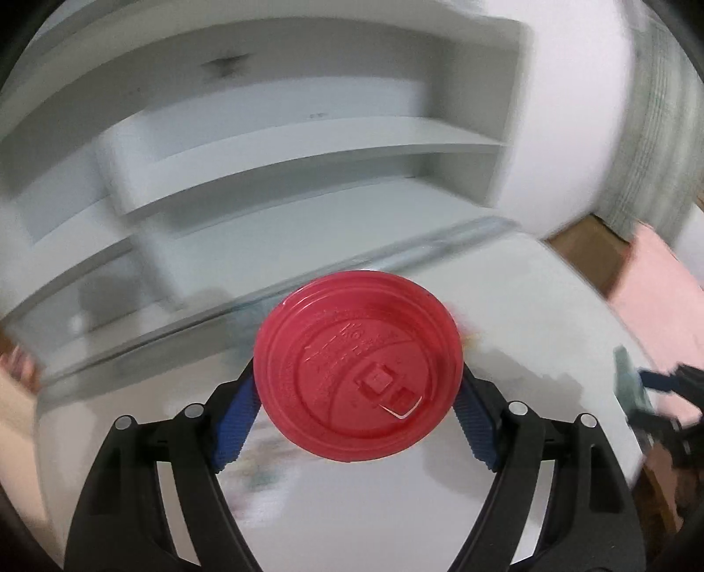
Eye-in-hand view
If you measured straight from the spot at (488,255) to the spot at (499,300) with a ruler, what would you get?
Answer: ~82 mm
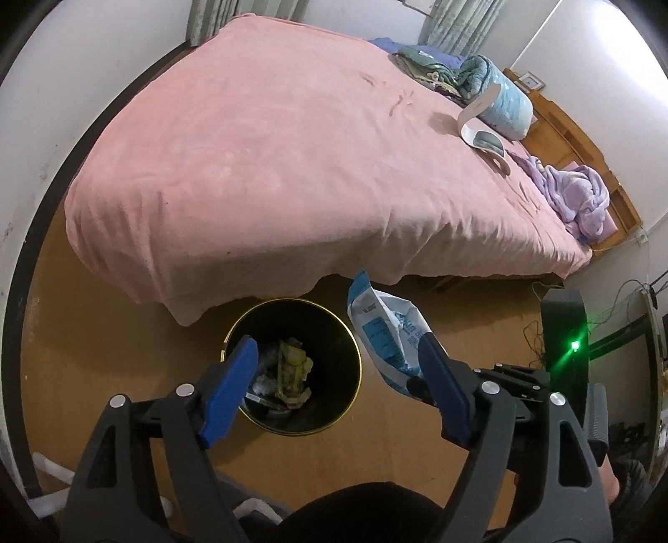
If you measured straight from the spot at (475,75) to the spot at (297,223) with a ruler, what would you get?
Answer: ~1741 mm
